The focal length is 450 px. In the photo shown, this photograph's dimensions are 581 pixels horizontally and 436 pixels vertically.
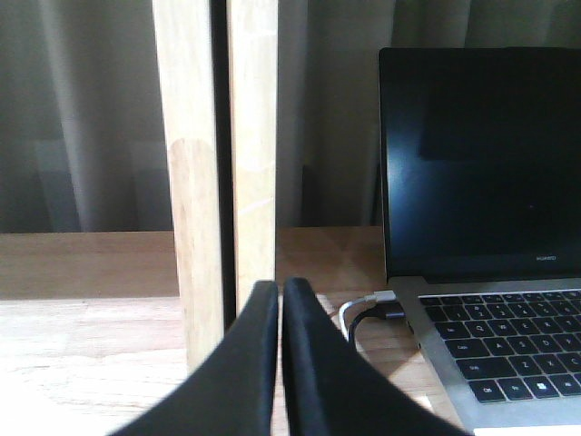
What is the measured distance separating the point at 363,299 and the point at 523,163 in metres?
0.191

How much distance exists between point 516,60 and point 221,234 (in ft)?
1.147

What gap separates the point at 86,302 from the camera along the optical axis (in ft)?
1.377

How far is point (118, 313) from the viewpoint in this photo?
0.402 metres

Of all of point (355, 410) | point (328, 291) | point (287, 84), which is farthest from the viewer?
point (287, 84)

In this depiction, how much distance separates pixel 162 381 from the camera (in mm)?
332

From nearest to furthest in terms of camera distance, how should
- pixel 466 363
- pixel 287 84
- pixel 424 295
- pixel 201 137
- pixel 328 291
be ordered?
1. pixel 201 137
2. pixel 466 363
3. pixel 424 295
4. pixel 328 291
5. pixel 287 84

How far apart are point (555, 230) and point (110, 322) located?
41.0 centimetres

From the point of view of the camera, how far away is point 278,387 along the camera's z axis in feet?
1.036

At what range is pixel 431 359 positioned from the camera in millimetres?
301

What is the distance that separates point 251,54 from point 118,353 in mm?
295

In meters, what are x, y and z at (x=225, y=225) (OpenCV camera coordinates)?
(-0.021, 0.010, 0.175)

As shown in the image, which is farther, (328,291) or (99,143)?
(99,143)

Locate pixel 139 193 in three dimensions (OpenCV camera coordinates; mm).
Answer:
(-185, -9, 594)

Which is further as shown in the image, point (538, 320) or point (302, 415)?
point (538, 320)

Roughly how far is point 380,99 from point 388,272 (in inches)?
6.08

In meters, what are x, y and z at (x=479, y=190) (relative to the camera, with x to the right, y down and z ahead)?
(0.182, -0.009, 0.407)

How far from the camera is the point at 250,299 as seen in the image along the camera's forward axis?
0.337ft

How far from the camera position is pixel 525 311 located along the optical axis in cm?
34.3

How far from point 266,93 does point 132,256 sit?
38.4 cm

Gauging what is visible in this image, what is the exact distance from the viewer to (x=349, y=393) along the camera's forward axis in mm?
65

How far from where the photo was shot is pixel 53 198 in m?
0.602
